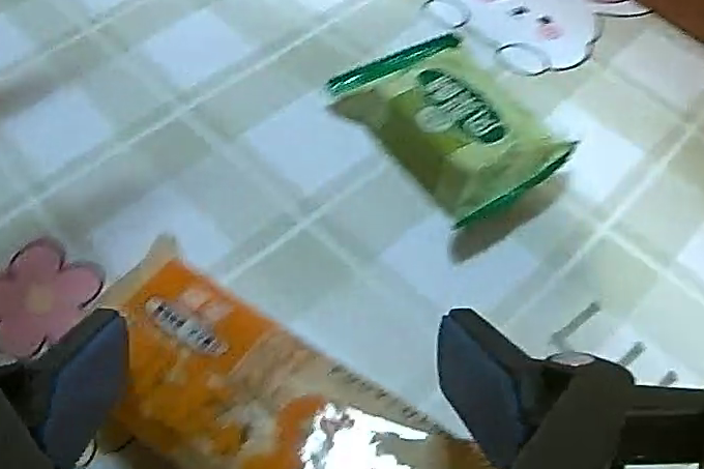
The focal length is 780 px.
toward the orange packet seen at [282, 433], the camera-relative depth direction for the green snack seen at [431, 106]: closer
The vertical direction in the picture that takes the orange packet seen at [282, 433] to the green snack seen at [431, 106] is up.
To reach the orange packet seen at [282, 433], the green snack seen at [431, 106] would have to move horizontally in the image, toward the left.
